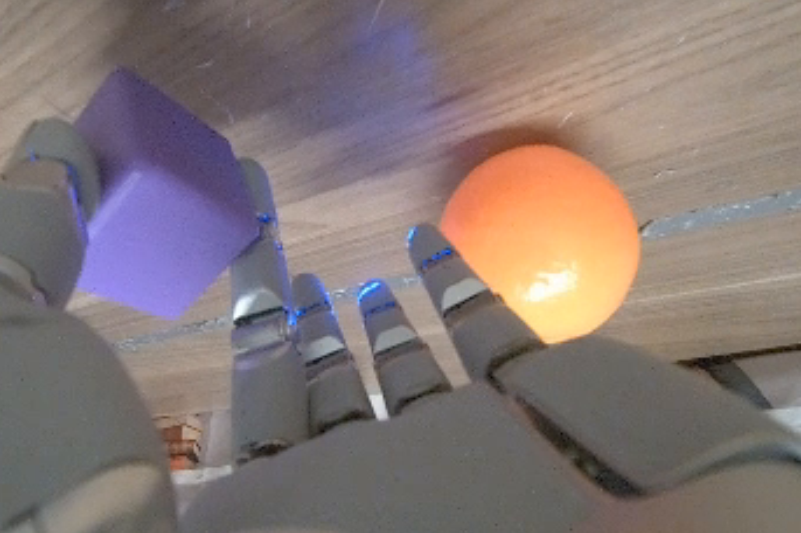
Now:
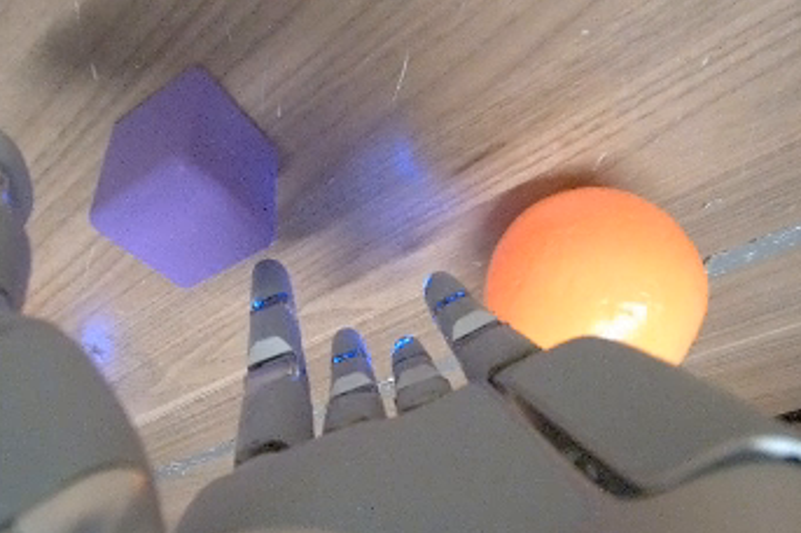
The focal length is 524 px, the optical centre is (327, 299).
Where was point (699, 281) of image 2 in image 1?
[635, 249]
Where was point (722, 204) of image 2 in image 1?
[672, 175]
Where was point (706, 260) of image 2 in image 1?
[647, 225]
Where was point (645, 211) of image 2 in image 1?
[595, 181]
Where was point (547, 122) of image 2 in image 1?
[520, 75]
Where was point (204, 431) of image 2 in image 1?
[157, 315]
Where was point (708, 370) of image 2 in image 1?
[632, 316]
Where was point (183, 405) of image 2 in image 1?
hidden
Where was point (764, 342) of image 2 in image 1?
[687, 299]
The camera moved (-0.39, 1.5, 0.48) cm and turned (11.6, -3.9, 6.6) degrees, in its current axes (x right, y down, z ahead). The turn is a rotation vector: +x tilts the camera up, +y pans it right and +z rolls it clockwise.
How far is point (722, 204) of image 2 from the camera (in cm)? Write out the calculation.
Match in image 1: (672, 175)
Lens distortion: small, but non-square pixels can throw off triangulation
Depth ≈ 21.8 cm
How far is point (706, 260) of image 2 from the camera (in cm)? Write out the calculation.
Match in image 1: (647, 225)
Lens distortion: small
Corrected for the turn = (647, 225) rotated by (-11.6, 3.9, -6.6) degrees = (688, 291)
Disparity in y = 291 - 260 = 31 px
Pixels from centre = 291 - 299 = -8 px
Depth = (focal length · move down - pixels from centre · move ahead) / disparity = (524 · 1.5 - (-8) · 0.48) / 31 = (786 - (-3.84)) / 31 = 789.84 / 31 = 25.5 cm
